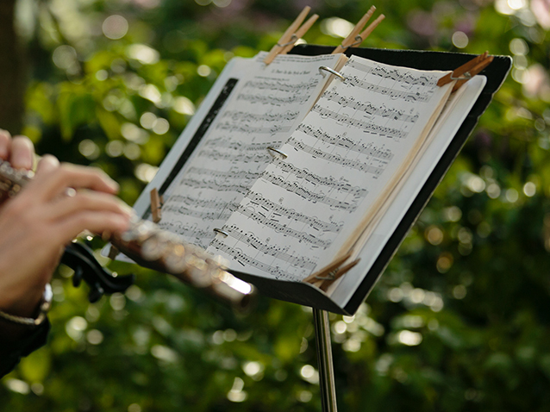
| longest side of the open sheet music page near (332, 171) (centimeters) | 28.3 |
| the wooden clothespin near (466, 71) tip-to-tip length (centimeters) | 6.3 |
